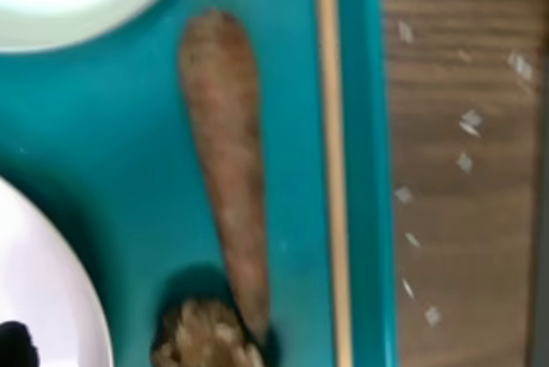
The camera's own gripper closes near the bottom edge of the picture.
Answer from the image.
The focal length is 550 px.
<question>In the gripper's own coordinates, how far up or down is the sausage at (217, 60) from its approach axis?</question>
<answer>up by 0.022 m</answer>
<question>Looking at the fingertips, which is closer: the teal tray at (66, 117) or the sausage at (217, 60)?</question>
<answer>the sausage</answer>
